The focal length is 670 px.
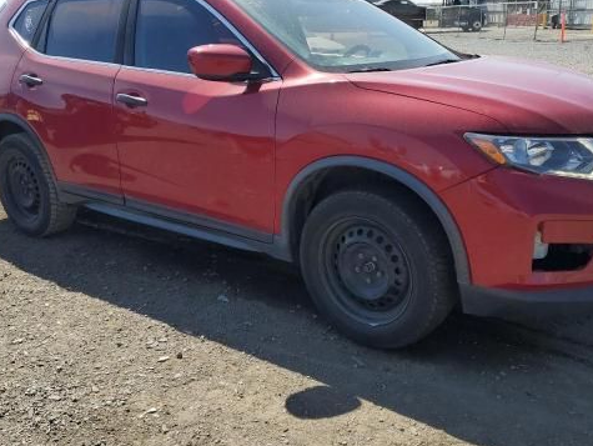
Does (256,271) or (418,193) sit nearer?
(418,193)

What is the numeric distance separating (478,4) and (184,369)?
4802 centimetres

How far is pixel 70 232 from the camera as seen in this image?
214 inches

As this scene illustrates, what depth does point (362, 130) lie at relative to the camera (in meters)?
3.11

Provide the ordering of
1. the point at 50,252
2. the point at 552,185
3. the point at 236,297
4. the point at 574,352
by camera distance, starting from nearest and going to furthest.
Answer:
1. the point at 552,185
2. the point at 574,352
3. the point at 236,297
4. the point at 50,252

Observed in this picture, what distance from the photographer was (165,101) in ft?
12.8

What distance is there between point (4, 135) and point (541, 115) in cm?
412

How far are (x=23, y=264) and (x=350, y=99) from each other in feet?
9.40

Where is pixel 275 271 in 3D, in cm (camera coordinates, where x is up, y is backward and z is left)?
(-33, -452, 14)

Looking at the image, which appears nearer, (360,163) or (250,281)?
(360,163)

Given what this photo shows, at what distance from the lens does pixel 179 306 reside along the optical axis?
13.2 feet

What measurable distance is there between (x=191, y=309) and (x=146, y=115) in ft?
3.87

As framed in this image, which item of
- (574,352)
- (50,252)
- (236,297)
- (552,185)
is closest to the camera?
(552,185)

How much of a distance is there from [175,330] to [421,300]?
1.41 metres

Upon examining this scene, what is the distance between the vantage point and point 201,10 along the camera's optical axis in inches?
153

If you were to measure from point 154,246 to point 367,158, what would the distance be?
245cm

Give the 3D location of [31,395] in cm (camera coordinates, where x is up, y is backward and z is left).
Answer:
(-80, -316, 122)

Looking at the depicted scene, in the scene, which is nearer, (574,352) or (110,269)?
(574,352)

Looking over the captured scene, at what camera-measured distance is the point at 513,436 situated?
8.89ft

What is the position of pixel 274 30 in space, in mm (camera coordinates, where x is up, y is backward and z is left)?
(1055, -3657, 123)

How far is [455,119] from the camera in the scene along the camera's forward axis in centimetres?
289

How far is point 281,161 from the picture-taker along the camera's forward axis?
11.3 ft

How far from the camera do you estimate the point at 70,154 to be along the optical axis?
15.2 feet
